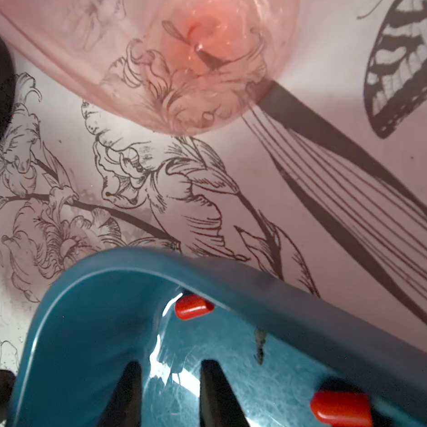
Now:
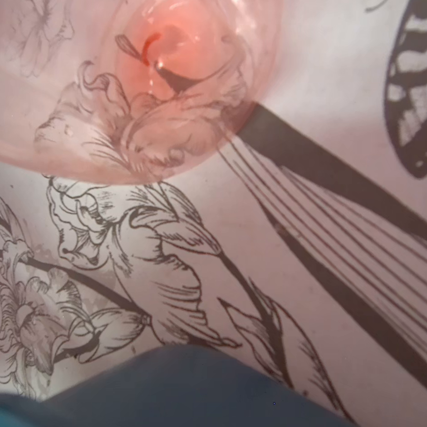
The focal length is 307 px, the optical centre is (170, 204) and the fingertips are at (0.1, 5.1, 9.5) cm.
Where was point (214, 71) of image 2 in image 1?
[242, 55]
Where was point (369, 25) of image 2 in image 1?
[358, 28]
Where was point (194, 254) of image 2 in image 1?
[218, 194]
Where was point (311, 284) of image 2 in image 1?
[303, 212]
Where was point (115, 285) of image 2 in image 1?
[151, 219]
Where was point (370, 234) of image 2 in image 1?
[347, 177]
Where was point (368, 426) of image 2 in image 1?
[333, 302]
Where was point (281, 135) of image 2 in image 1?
[289, 106]
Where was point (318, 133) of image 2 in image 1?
[317, 105]
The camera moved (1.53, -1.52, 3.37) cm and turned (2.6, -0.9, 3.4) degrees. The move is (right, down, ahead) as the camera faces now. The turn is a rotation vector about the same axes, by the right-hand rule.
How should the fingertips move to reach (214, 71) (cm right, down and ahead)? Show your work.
Match in image 1: (242, 55)
Lens distortion: small
Without the rotation = (242, 55) rotated by (-2.6, 0.9, -3.4) degrees = (237, 67)
Parallax in x = 237 − 214 = 23 px
Pixels from centre = 237 − 170 = 67 px
Depth = (focal length × move right − pixels from centre × move ahead) / parallax = (307 × 1.53 − 67 × 3.37) / 23 = (469.71 − 225.79) / 23 = 243.92 / 23 = 10.6 cm
Right of the camera ≈ 1.5 cm
Down from the camera ≈ -4.3 cm
From the fingertips = (right, down, depth) − fingertips = (1.5, -4.3, 10.6) − (0.1, 5.1, 9.5) = (1.4, -9.4, 1.1) cm
Between the fingers? no
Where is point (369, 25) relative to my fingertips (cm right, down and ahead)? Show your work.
Match in image 1: (358, 28)
Lens distortion: small, but non-square pixels can throw off triangulation
Depth ≈ 7.8 cm
Right of the camera ≈ 5.1 cm
Down from the camera ≈ -4.3 cm
From the fingertips = (right, down, depth) − fingertips = (5.1, -4.3, 7.8) − (0.1, 5.1, 9.5) = (5.0, -9.4, -1.7) cm
Between the fingers? no
